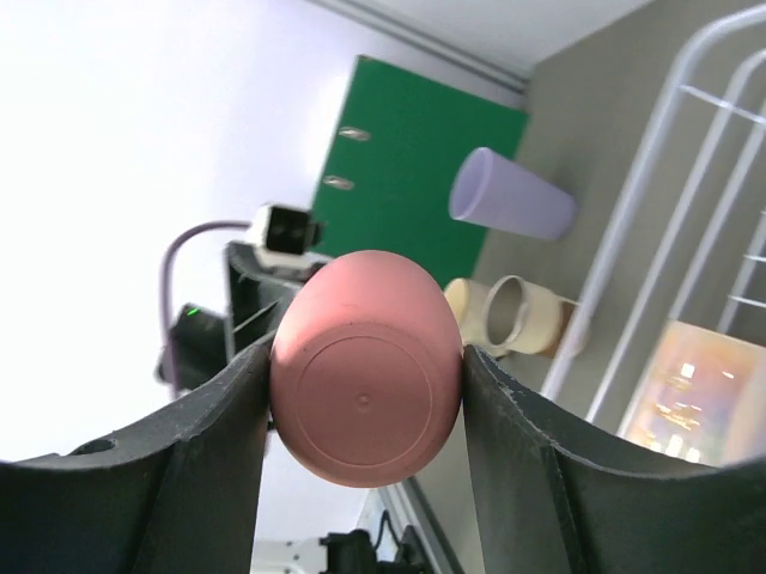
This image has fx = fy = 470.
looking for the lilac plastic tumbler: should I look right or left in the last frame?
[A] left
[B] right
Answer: B
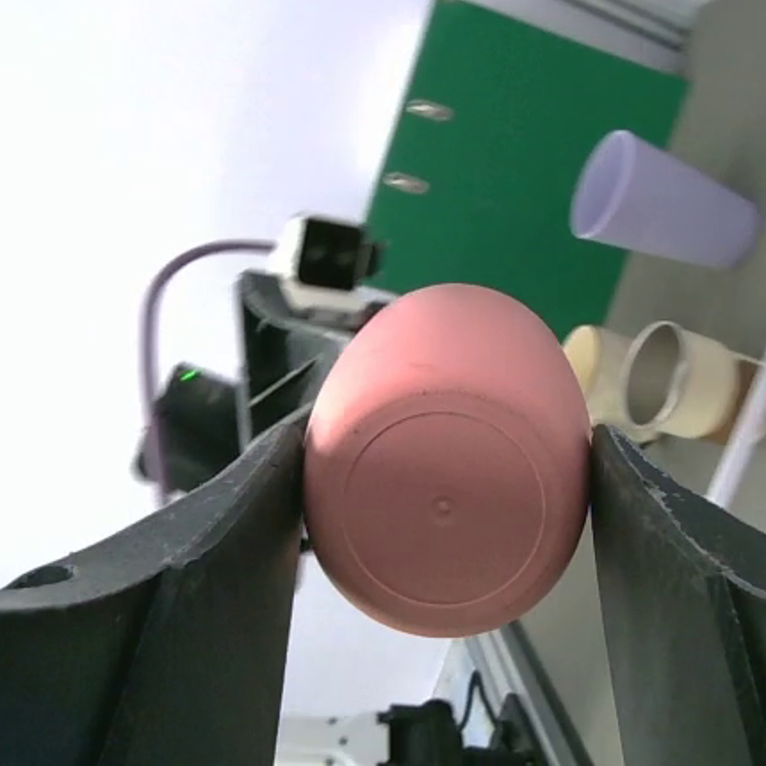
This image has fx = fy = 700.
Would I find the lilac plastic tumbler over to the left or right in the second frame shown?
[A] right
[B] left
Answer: A
